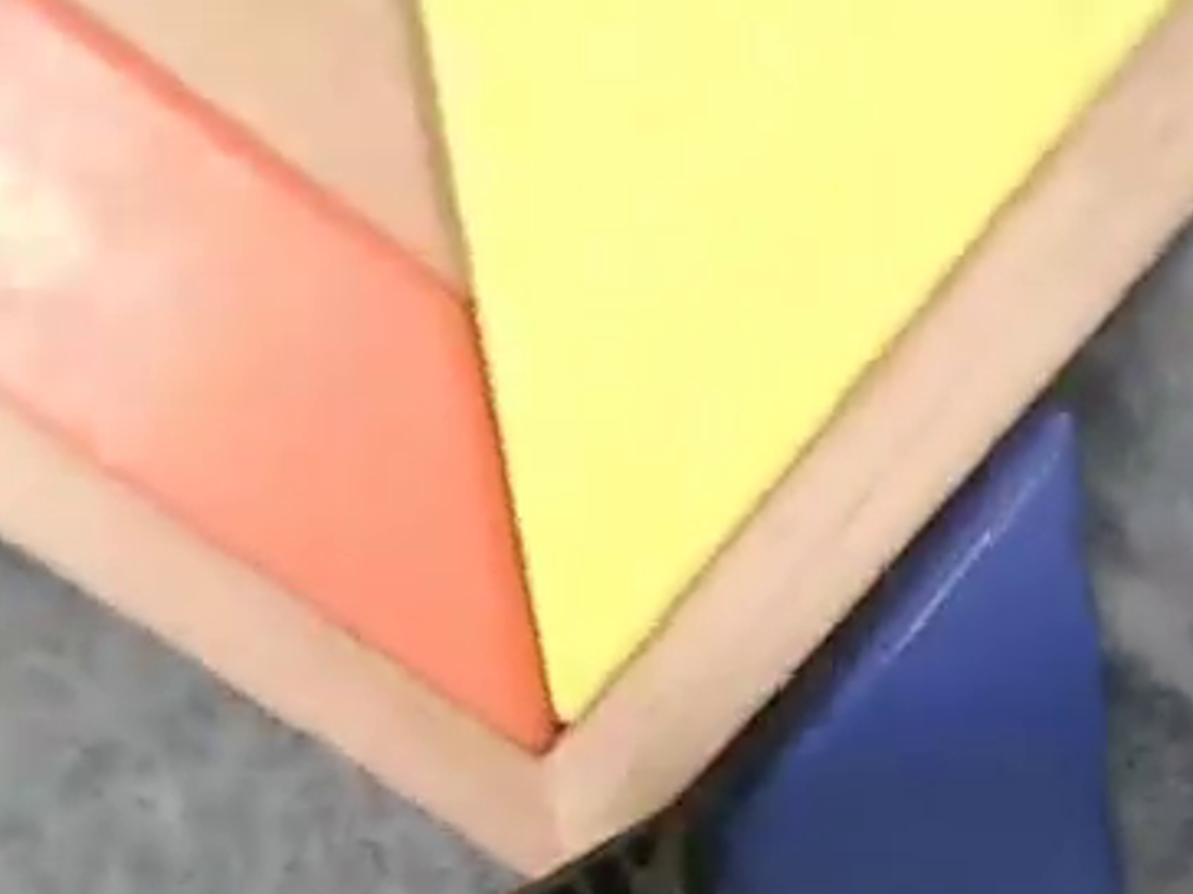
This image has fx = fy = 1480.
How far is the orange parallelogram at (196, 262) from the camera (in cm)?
10.6
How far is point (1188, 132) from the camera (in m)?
0.099
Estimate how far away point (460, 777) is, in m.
0.116
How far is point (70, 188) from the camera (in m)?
0.100
